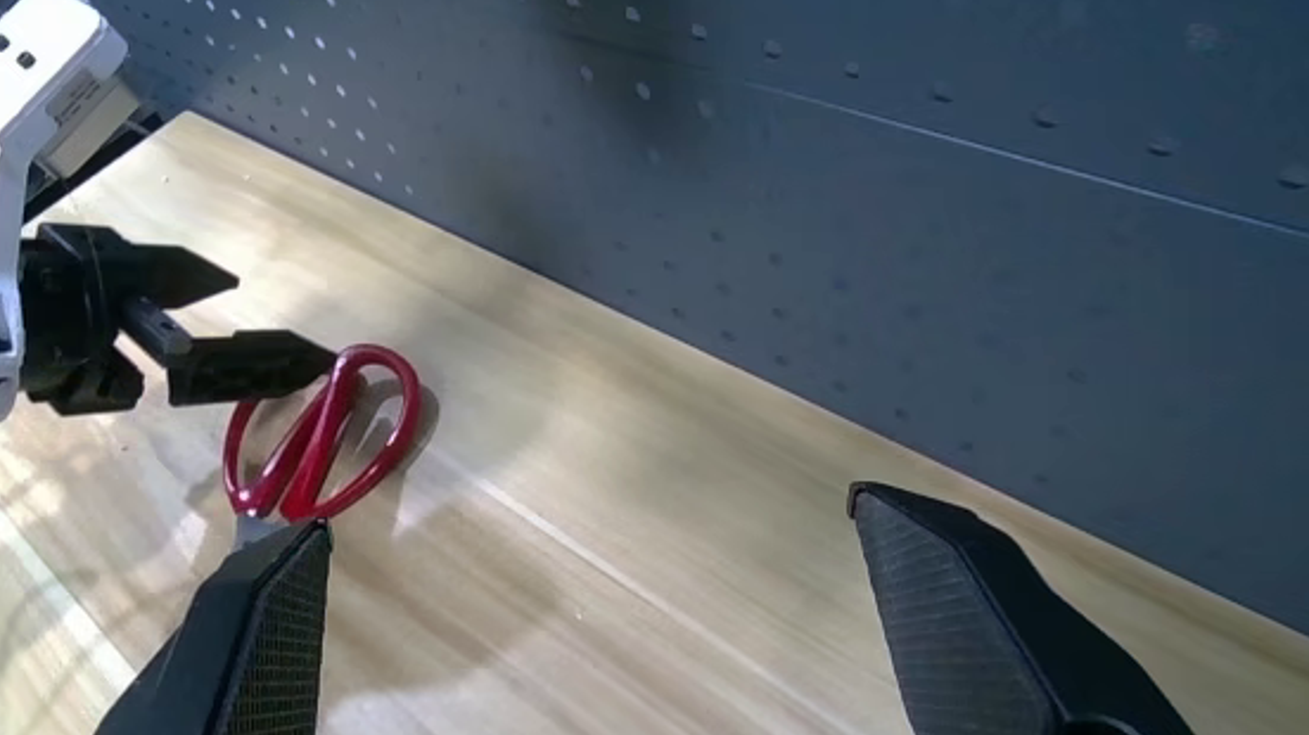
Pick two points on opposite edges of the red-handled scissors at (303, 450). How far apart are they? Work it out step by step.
Physical size ≈ 8.3 cm
Opposite edges: (229, 490), (418, 391)
Size in pixels = √((418 - 229)² + (490 - 391)²) = 213 px
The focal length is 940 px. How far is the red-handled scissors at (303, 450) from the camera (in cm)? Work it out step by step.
Depth = focal length × physical size / size in pixels = 940 × 8.3 / 213 = 36.6 cm
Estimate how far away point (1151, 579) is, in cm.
27.4
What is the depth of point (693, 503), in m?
0.323
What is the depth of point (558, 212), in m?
0.361
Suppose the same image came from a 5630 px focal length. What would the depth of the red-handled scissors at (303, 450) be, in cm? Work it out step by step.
Depth = focal length × physical size / size in pixels = 5630 × 8.3 / 213 = 219.4 cm
